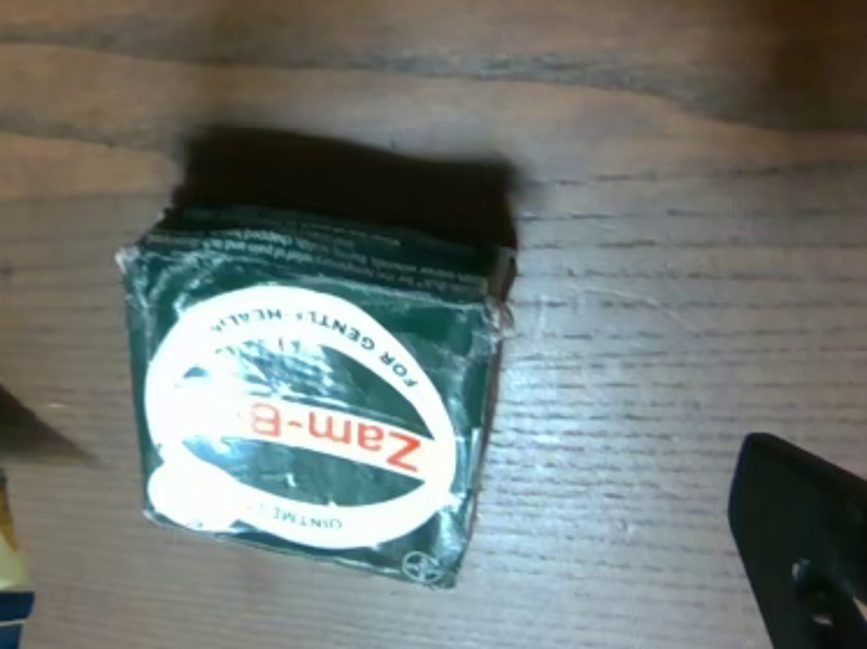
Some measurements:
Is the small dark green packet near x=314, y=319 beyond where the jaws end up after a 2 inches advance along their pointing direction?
No

